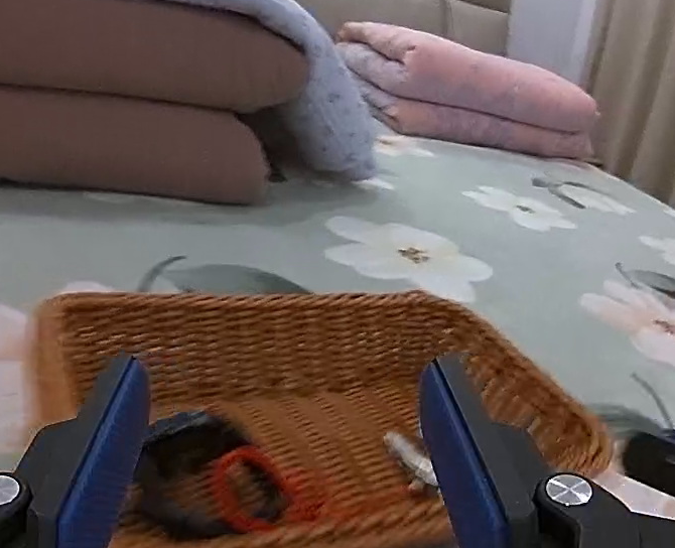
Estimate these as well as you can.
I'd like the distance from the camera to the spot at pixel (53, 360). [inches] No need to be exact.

I'd estimate 11 in.

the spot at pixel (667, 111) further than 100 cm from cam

yes

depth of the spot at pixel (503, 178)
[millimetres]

I'd estimate 1169 mm.

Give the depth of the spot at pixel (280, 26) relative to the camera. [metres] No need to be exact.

Roughly 0.68 m.

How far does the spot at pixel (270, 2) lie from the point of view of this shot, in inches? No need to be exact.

It's 26 in away.

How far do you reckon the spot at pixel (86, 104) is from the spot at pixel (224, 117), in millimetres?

Straight line: 165 mm.

